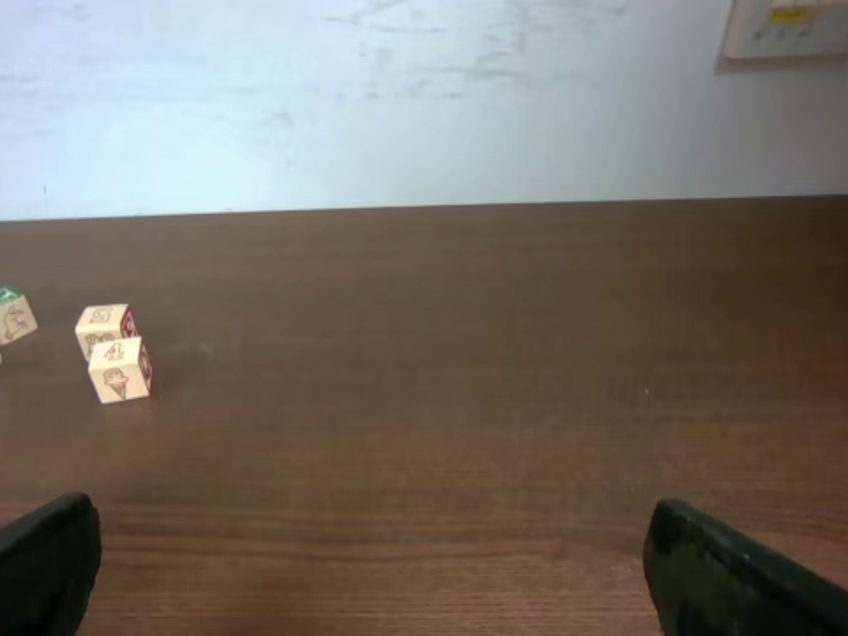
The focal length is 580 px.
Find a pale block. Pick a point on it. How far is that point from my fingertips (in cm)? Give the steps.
Where the fingertips would meet: pixel (368, 526), depth ≈ 9.5 cm
Pale block: pixel (121, 371), depth ≈ 36.2 cm
Forward = object depth - fingertip depth = 36.2 - 9.5 = 26.7 cm
Right of the fingertips ≈ -15.7 cm
Down from the fingertips ≈ 0.0 cm
Total distance = √(forward² + right² + down²) = √(26.7² + (-15.7)² + 0.0²) = 31.0 cm
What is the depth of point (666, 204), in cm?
61.2
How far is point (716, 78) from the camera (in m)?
0.550
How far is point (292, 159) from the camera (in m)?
0.595
